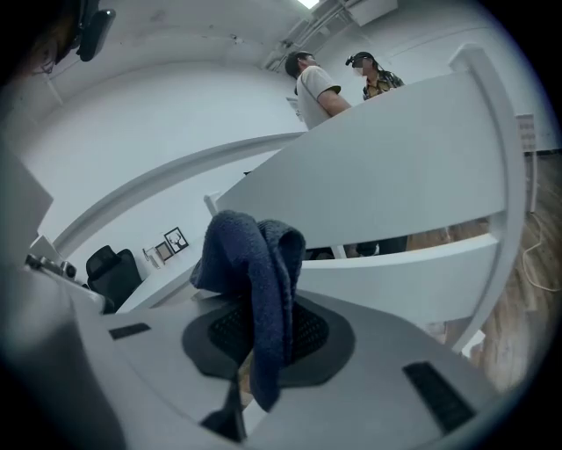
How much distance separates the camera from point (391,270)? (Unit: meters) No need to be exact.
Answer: 0.1 m
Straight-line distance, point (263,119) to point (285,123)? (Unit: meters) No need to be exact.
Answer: 0.4 m
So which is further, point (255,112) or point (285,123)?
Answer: point (285,123)
